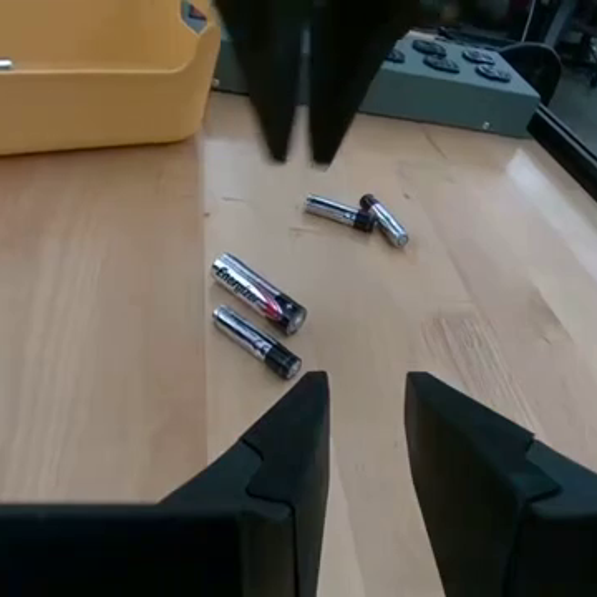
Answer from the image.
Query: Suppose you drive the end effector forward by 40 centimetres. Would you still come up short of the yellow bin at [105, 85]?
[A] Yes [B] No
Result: B
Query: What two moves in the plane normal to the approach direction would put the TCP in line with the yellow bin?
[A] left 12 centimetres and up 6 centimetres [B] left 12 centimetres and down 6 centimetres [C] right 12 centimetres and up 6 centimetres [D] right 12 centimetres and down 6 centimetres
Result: A
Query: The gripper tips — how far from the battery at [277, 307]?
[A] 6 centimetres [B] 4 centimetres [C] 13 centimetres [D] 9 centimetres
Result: C
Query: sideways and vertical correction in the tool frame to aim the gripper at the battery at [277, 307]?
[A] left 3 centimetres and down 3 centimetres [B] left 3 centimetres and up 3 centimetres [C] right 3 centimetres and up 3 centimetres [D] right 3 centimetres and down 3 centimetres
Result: A
